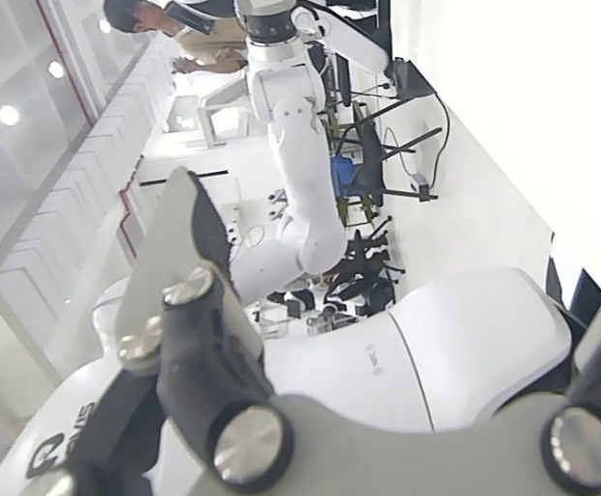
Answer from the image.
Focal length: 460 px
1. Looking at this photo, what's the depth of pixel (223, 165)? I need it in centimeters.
603.3 centimeters.
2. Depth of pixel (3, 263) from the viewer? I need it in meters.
5.076 meters.
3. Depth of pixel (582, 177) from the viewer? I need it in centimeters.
25.8 centimeters.
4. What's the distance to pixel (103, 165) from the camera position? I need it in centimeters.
556.8 centimeters.
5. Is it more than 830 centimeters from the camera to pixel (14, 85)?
No.
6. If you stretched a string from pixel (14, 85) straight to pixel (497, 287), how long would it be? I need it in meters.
5.577 meters.
